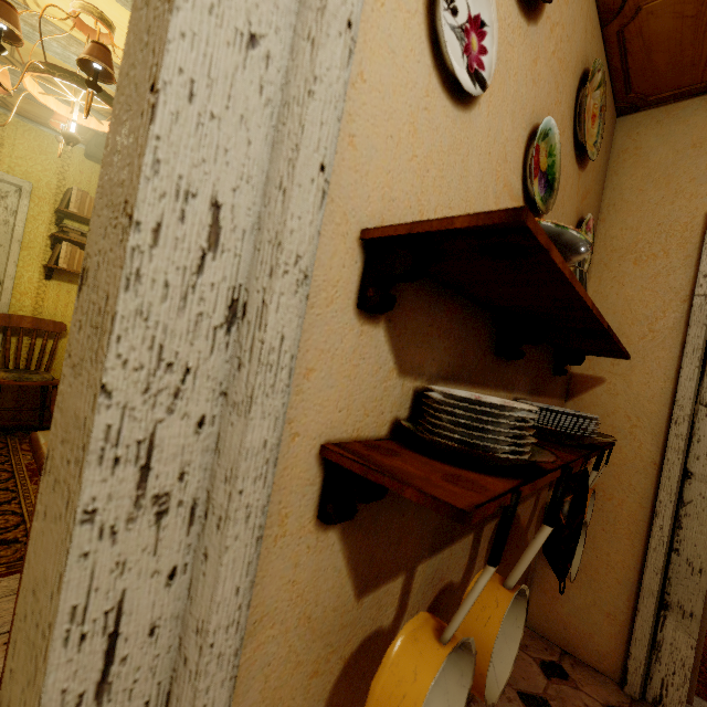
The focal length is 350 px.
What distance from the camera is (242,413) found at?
0.46 m

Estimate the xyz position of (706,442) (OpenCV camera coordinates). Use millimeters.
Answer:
(1606, 405, 1608)

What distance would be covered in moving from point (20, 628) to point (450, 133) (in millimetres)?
1155

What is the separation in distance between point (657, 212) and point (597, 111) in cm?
65

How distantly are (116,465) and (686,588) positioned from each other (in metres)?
2.33

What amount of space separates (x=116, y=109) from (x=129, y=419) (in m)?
0.44

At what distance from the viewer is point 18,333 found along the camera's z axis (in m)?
3.44

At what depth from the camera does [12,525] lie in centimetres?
201

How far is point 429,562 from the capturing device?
1018 mm

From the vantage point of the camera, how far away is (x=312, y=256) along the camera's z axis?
0.49 meters

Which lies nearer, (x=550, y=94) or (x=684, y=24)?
(x=550, y=94)

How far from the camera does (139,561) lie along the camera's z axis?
0.43m

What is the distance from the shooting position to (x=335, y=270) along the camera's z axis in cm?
60

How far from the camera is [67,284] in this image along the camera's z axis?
3662mm

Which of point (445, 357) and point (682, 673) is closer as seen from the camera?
point (445, 357)

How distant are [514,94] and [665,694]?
8.31ft

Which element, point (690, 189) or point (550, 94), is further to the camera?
point (690, 189)

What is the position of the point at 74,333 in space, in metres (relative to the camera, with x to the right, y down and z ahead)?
(-0.39, -0.03, 0.50)

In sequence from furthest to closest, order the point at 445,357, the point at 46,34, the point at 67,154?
the point at 67,154 → the point at 46,34 → the point at 445,357

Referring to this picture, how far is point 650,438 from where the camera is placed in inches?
68.5

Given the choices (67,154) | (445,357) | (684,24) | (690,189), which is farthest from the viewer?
(67,154)

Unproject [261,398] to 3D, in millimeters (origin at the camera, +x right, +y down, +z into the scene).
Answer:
(-120, 58, 459)

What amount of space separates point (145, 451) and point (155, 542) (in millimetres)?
122
